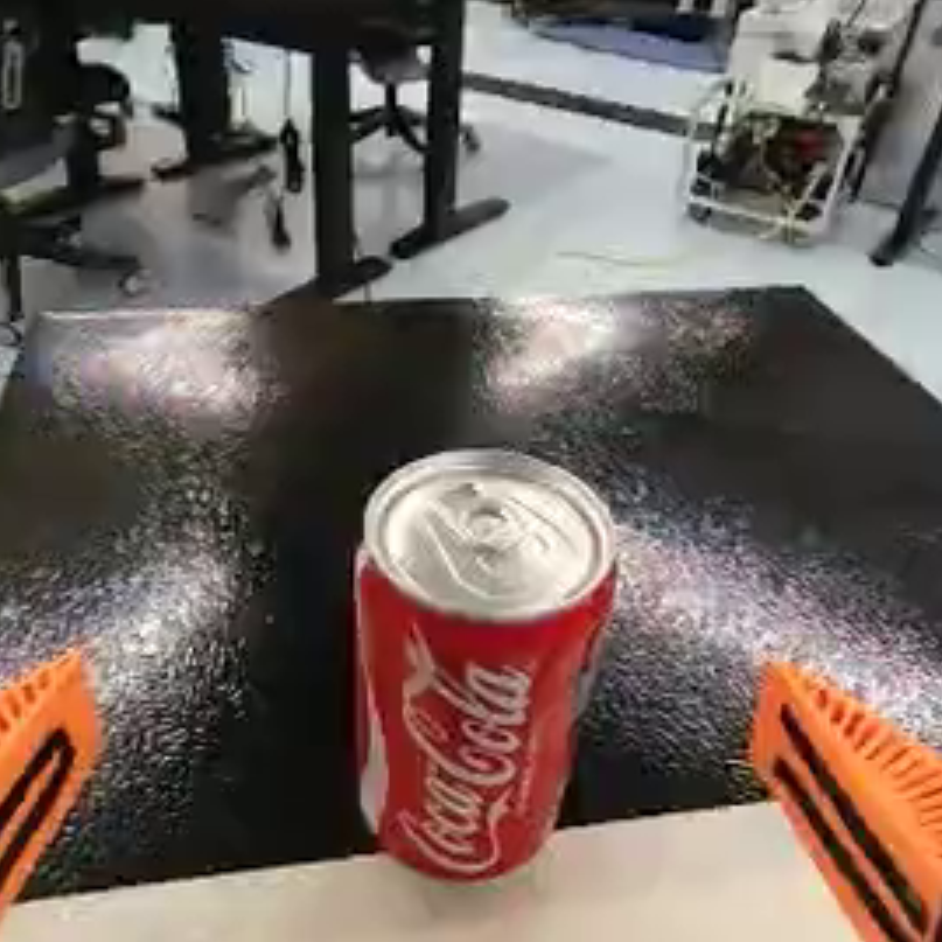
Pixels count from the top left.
The width of the red can is 52 millimeters.
The z-distance from the camera to the red can is 176 millimeters.
At its longest, the red can measures roughly 110 millimeters.
